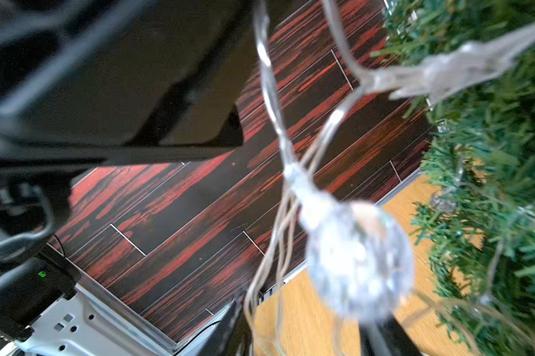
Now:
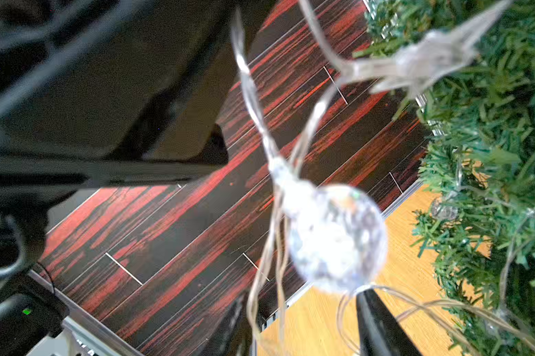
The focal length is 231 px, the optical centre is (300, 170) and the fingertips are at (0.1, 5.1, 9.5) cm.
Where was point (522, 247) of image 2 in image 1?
[512, 242]
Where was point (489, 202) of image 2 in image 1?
[485, 198]
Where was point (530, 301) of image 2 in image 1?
[513, 289]
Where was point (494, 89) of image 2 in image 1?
[501, 95]
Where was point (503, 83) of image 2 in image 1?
[510, 91]
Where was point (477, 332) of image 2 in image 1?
[463, 313]
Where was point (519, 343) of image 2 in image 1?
[500, 325]
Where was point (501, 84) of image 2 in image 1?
[508, 92]
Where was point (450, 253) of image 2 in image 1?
[445, 243]
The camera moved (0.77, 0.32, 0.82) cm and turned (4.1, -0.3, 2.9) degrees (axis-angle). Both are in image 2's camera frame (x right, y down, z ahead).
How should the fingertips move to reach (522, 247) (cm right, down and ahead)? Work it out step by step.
Match in image 1: (512, 242)
Lens distortion: small
Without the rotation = (512, 242) rotated by (-4.1, 0.3, -2.9) degrees = (523, 250)
Parallax in y = 250 − 247 = 3 px, too small to triangulate
Estimated depth ≈ 11.2 cm
Right of the camera ≈ 10.8 cm
Down from the camera ≈ 3.5 cm
From the fingertips = (right, down, depth) − fingertips = (10.8, 3.5, 11.2) − (0.1, 5.1, 9.5) = (10.7, -1.6, 1.7) cm
Would closing now pinch that exact spot? no
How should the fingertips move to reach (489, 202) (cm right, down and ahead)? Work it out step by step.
Match in image 1: (485, 198)
Lens distortion: small
Without the rotation = (485, 198) rotated by (-4.1, 0.3, -2.9) degrees = (490, 205)
Parallax in y = 205 − 202 = 3 px, too small to triangulate
Estimated depth ≈ 13.1 cm
Right of the camera = (x − centre x) × depth / focal length = (489 − 300) × 13.1 / 231 = 10.7 cm
Down from the camera = (y − centre y) × depth / focal length = (202 − 170) × 13.1 / 231 = 1.8 cm
From the fingertips = (right, down, depth) − fingertips = (10.7, 1.8, 13.1) − (0.1, 5.1, 9.5) = (10.6, -3.3, 3.6) cm
Would closing now pinch that exact spot? no
